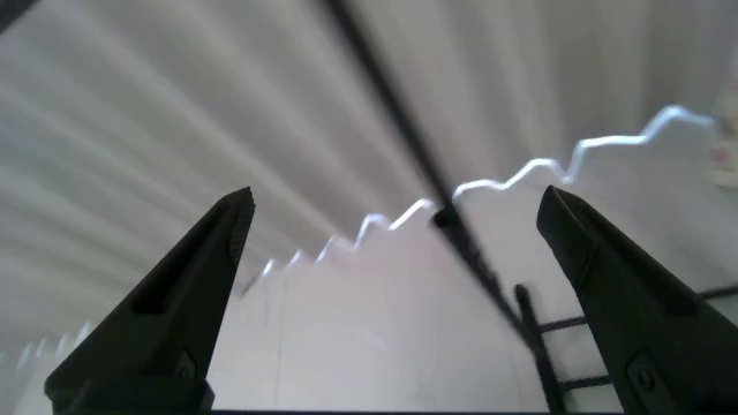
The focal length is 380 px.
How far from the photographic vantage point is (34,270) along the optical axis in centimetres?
145.7

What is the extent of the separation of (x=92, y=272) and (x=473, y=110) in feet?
5.19

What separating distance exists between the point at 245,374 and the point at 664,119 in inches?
62.53

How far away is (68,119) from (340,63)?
707mm

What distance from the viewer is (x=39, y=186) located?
43.10 inches

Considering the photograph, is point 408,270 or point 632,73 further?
point 408,270

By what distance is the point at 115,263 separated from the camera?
1462 millimetres

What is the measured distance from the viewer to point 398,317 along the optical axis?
1.17 metres

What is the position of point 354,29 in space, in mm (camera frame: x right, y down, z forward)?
(-8, -121, 248)

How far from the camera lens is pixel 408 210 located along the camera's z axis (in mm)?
1352

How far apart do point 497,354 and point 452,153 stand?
0.59 metres

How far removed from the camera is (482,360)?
1.00 m

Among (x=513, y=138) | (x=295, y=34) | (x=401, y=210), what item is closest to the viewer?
(x=295, y=34)

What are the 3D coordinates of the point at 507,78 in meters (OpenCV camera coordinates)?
(0.367, -0.342, 0.965)

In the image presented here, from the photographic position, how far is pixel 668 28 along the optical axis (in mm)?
867

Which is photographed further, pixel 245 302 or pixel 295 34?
pixel 245 302

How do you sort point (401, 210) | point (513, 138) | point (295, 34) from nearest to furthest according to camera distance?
point (295, 34), point (513, 138), point (401, 210)

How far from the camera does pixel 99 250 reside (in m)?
1.39

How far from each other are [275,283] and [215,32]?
95.9 cm

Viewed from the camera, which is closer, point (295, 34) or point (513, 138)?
point (295, 34)

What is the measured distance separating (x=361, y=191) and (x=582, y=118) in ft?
2.32

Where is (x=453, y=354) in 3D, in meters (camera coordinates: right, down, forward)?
(0.243, 0.405, 1.040)

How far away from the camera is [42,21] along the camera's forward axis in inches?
29.71
